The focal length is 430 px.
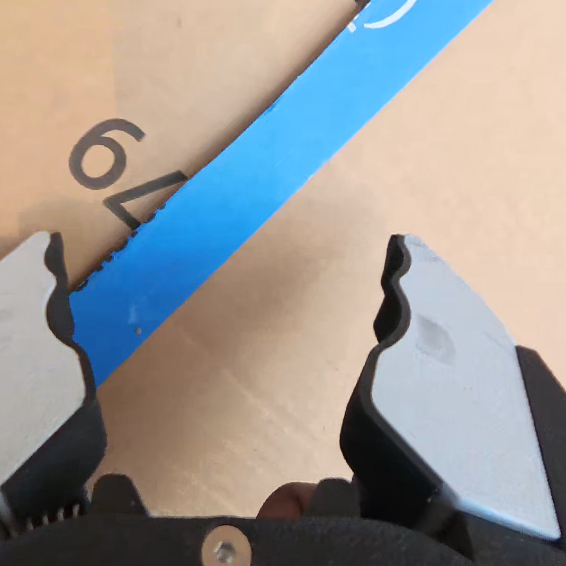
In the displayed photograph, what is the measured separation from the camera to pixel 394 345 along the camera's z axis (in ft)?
0.29

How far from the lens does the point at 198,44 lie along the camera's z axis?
0.420ft

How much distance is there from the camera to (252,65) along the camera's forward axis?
13.6cm

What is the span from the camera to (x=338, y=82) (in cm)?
14.3

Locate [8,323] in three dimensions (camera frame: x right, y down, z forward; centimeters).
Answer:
(-5.6, 0.8, 8.0)

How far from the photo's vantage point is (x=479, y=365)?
0.286 feet

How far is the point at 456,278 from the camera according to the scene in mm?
110

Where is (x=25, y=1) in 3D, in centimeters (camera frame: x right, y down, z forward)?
(-7.3, -8.0, 10.8)

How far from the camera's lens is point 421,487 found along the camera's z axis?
68 millimetres

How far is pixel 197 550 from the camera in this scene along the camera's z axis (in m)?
0.05

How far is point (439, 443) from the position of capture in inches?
2.84

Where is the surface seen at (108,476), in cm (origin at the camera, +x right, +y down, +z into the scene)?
(-2.5, 2.7, 6.0)
